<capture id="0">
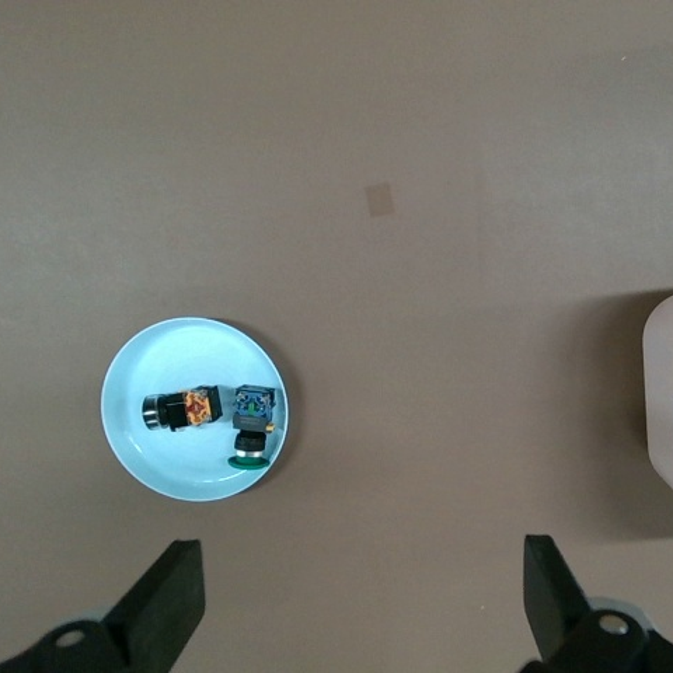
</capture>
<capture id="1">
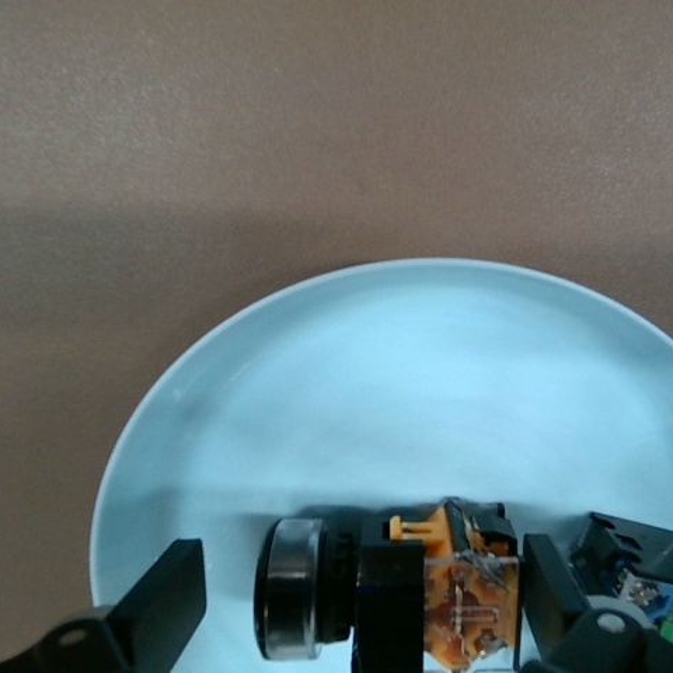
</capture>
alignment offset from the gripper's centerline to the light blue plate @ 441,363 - Right: 21 mm, up: 58 mm.
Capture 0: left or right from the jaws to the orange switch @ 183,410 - Left.
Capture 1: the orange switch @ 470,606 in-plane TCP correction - Right: 28 mm, down: 1 mm.
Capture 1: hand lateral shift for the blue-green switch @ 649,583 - Right: 73 mm.
